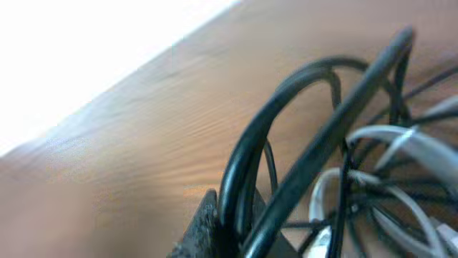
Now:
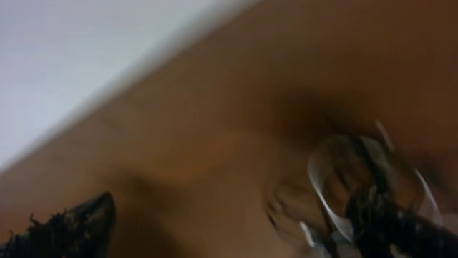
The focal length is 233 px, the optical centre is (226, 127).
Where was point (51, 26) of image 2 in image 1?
out of view
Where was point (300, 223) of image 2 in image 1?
out of view
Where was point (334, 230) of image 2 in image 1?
out of view
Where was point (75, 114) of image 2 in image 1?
[141, 57]
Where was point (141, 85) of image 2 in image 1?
[227, 23]
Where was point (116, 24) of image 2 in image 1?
out of view
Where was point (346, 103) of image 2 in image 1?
out of view
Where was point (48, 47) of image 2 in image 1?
out of view
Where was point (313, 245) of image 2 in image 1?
out of view
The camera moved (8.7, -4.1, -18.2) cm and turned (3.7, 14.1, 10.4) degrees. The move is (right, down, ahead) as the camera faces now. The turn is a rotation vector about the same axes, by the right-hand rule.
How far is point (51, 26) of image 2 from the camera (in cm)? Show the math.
Match in image 1: out of view, so can't triangulate
Estimated depth ≈ 46.3 cm
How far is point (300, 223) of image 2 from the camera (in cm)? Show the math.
Match in image 1: out of view, so can't triangulate
Estimated depth ≈ 31.2 cm
